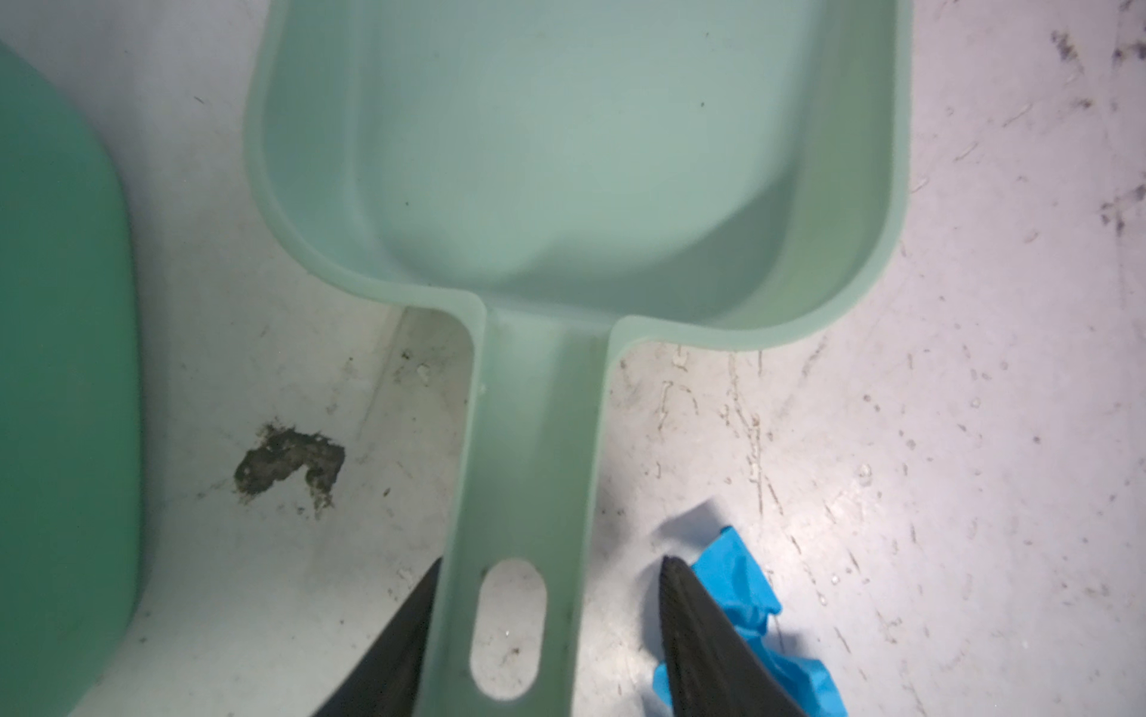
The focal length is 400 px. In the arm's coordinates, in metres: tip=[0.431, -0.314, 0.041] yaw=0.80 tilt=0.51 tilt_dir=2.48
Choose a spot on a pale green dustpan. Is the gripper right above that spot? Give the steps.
Pale green dustpan: pixel (598, 175)
Where the gripper would land: (559, 586)
Gap right in the image ≈ 0.011 m
Gap up in the image ≈ 0.097 m
Image right, in the arm's axes = (cos(yaw), sin(yaw)) = (cos(0.80), sin(0.80)) = (0.697, 0.717)
Image up, in the arm's axes = (-sin(yaw), cos(yaw)) = (-0.717, 0.697)
Move = gap right × image right + gap up × image up = 0.011 × (0.697, 0.717) + 0.097 × (-0.717, 0.697) = (-0.062, 0.075) m
New position = tip + move = (0.431, -0.314) + (-0.062, 0.075) = (0.369, -0.239) m
Distance to move = √((-0.062)² + 0.075²) = 0.097 m
Lined up (within 0.02 m)? 0.097 ≥ 0.02, so no
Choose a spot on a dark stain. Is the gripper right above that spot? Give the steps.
Dark stain: pixel (288, 449)
Where the gripper would land: (559, 586)
Gap right in the image ≈ -0.078 m
Gap up in the image ≈ 0.026 m
Image right, in the arm's axes = (cos(yaw), sin(yaw)) = (cos(0.80), sin(0.80)) = (0.697, 0.717)
Image up, in the arm's axes = (-sin(yaw), cos(yaw)) = (-0.717, 0.697)
Move = gap right × image right + gap up × image up = -0.078 × (0.697, 0.717) + 0.026 × (-0.717, 0.697) = (-0.073, -0.038) m
New position = tip + move = (0.431, -0.314) + (-0.073, -0.038) = (0.358, -0.352) m
Distance to move = √((-0.073)² + (-0.038)²) = 0.082 m
Lined up (within 0.02 m)? 0.082 ≥ 0.02, so no
